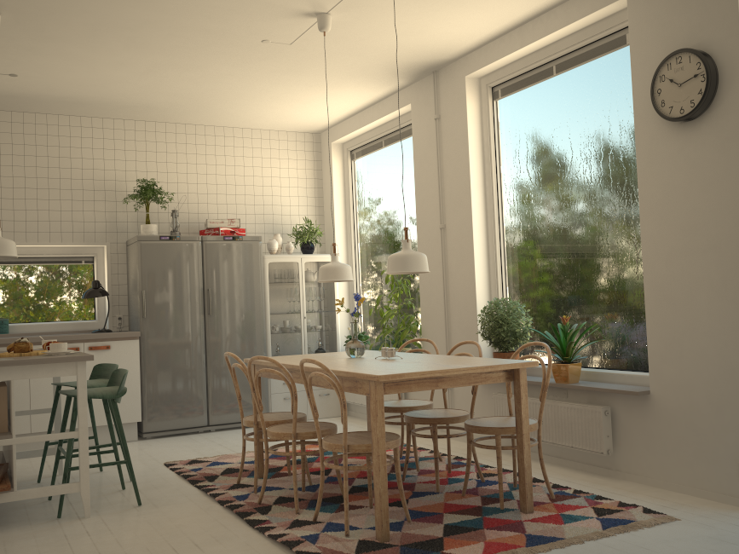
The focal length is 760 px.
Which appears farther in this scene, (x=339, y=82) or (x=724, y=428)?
(x=339, y=82)

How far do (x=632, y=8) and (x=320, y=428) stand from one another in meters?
2.90

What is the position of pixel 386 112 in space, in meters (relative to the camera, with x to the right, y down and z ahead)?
(0.15, -1.46, 6.72)

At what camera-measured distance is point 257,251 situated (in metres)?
6.99

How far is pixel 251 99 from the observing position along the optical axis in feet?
21.4

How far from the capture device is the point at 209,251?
6766 mm

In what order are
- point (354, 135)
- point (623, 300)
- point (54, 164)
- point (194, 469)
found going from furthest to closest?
point (354, 135) → point (54, 164) → point (194, 469) → point (623, 300)

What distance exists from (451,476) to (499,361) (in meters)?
1.18

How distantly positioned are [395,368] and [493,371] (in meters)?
0.50

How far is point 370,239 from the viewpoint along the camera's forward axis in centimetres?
739

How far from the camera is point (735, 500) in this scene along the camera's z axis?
378cm

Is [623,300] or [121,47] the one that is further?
[121,47]

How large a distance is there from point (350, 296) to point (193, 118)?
233cm

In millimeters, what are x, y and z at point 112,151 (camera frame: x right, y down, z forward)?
(-2374, -1160, 6907)

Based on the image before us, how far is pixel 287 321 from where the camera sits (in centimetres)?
716

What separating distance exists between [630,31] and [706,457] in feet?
7.72

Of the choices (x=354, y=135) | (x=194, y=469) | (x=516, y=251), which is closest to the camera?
(x=194, y=469)

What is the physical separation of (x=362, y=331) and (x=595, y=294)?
10.4 ft

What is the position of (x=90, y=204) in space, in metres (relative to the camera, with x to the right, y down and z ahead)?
(-2.53, -0.65, 6.79)

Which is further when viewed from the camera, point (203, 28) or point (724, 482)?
point (203, 28)

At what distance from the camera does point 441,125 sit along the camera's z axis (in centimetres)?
596

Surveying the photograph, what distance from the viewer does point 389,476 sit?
4.66 meters

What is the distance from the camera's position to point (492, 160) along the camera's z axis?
565cm
